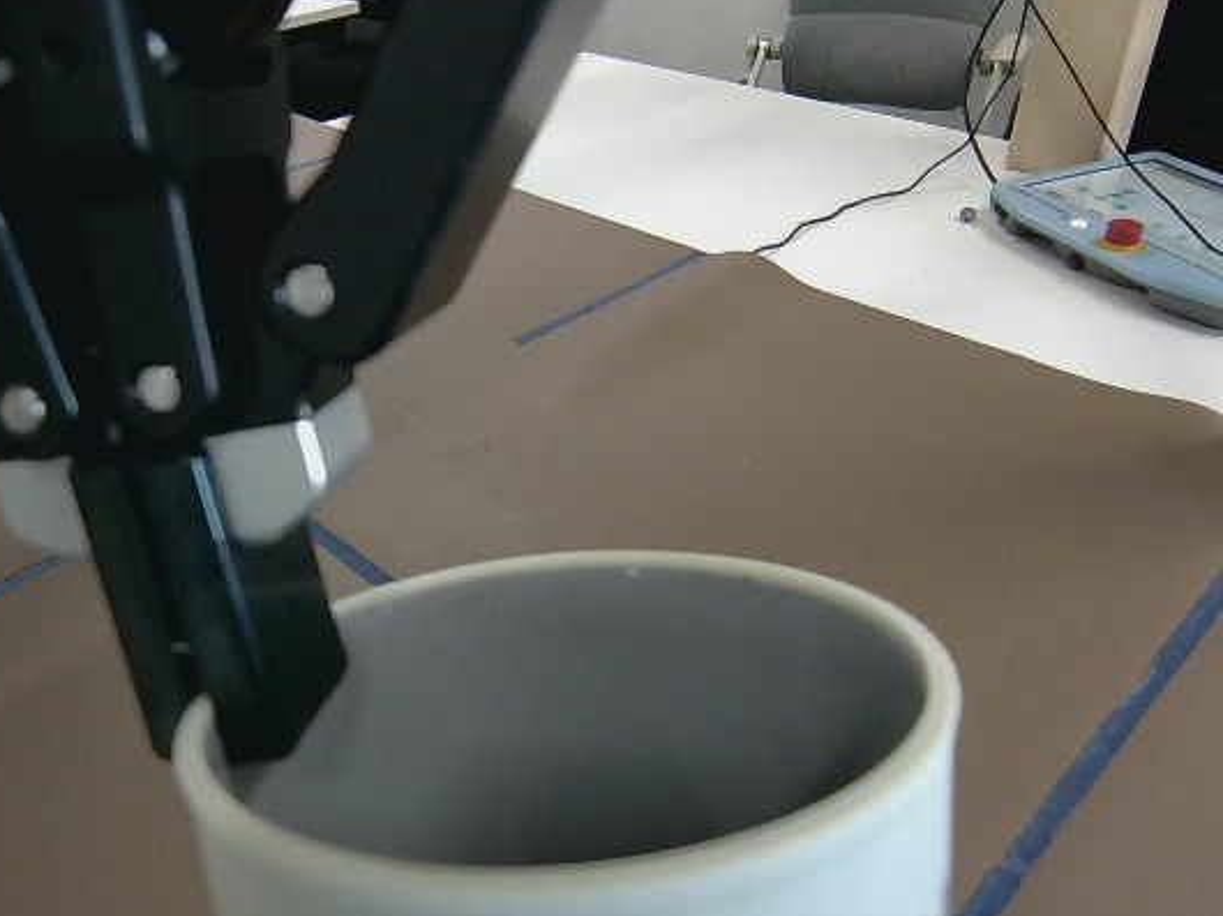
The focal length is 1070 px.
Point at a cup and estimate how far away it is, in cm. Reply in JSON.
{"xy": [605, 794], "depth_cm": 16.5}
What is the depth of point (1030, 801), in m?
0.383
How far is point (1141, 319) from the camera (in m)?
0.885
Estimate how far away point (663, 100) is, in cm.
146.4
